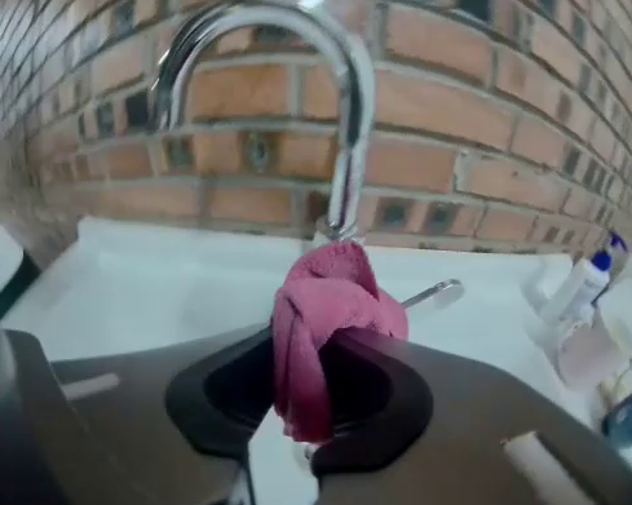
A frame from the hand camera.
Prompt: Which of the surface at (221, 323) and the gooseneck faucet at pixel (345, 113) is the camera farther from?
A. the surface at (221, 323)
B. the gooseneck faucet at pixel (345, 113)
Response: A.

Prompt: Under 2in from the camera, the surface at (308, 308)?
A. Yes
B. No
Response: B.

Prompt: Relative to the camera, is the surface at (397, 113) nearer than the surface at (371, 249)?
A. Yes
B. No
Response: A.

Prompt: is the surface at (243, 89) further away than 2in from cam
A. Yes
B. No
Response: A.

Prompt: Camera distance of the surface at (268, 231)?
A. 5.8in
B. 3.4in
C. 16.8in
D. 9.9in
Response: D.

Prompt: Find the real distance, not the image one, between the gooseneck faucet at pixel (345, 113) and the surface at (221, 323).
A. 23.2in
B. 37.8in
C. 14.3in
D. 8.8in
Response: D.

